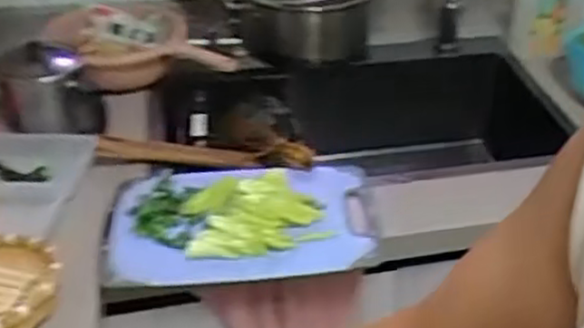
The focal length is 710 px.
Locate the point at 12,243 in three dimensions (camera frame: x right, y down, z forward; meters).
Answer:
(-0.320, 0.093, 0.879)

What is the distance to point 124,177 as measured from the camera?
1.030m

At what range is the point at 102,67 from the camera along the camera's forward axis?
3.675 feet

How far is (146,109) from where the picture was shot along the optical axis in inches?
46.62

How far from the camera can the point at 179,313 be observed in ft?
3.105

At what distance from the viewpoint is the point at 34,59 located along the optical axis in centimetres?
104.5

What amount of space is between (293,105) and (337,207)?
0.383 meters

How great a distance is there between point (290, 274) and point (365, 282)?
0.537ft

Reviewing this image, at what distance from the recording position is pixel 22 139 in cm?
101.5

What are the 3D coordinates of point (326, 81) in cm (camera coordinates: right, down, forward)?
(6.1, -14.7, 127.2)

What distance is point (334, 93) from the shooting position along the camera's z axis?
1288 mm

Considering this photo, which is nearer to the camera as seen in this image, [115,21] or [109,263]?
[109,263]

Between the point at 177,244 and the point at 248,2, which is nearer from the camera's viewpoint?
the point at 177,244

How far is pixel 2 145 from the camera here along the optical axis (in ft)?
3.325

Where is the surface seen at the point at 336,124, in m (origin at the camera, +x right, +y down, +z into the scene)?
(0.085, -0.074, 1.343)

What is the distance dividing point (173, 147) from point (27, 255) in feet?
0.920

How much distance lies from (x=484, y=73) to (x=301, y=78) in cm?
36.3

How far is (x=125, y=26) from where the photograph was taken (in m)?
1.266

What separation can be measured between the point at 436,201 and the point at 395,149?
0.460 m

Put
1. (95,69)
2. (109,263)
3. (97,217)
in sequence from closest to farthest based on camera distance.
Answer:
(109,263), (97,217), (95,69)

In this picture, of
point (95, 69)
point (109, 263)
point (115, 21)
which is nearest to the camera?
point (109, 263)

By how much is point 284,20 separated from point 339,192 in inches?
15.70
